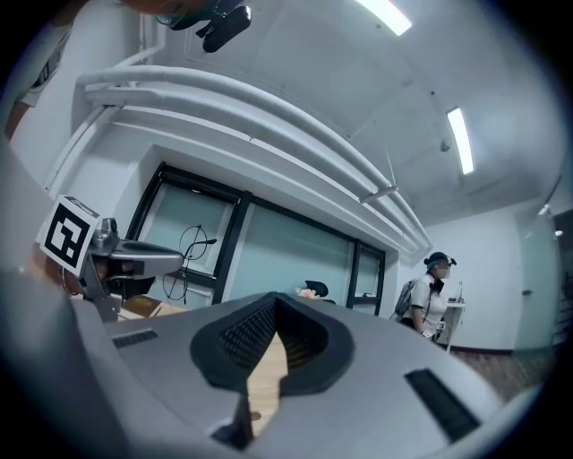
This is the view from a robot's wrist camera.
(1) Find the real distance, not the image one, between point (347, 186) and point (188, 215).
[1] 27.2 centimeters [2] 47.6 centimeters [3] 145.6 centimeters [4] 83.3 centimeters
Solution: [3] 145.6 centimeters
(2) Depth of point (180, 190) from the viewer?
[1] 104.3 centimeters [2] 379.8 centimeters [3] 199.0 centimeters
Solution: [1] 104.3 centimeters
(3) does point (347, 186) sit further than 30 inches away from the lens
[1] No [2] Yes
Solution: [2] Yes
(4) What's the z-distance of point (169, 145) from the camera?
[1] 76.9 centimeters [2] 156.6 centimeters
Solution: [1] 76.9 centimeters
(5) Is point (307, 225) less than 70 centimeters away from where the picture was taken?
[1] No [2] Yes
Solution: [1] No
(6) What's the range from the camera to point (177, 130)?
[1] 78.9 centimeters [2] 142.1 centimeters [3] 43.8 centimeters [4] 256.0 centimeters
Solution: [1] 78.9 centimeters
